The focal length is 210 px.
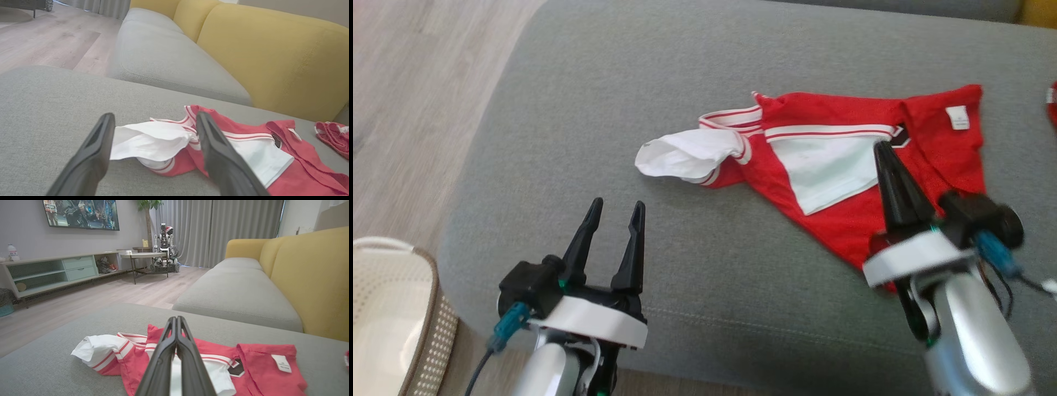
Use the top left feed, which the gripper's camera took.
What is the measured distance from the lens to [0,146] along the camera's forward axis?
9.22 inches

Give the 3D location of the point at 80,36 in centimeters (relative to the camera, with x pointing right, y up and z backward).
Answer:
(-85.6, 54.9, -176.4)

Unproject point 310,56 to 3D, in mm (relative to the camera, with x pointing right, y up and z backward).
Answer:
(452, 140, -720)

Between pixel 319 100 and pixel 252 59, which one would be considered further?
pixel 252 59

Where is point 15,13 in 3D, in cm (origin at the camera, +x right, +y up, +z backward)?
(-156.0, 83.1, -180.4)

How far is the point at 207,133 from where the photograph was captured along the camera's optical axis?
9.9 cm

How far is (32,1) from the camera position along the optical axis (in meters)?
2.00

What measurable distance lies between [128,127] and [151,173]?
0.222 ft

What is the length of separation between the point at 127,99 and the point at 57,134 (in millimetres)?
164

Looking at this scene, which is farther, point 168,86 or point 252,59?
point 252,59

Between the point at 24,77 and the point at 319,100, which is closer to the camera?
the point at 24,77

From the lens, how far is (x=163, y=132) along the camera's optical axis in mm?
271

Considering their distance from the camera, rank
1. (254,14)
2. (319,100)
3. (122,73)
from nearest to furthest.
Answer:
(122,73)
(319,100)
(254,14)

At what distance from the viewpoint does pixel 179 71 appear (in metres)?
0.75

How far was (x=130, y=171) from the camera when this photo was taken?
0.866 feet

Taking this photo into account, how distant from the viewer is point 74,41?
5.331 feet

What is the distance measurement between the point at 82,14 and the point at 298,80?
9.031 ft

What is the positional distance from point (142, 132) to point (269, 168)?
0.22 m

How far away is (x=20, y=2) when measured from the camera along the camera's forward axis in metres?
1.95

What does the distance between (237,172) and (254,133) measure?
34.7 centimetres

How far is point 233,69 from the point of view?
1060 mm

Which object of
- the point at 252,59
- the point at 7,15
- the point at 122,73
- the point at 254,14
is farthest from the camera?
the point at 7,15

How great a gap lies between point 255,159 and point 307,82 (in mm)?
532
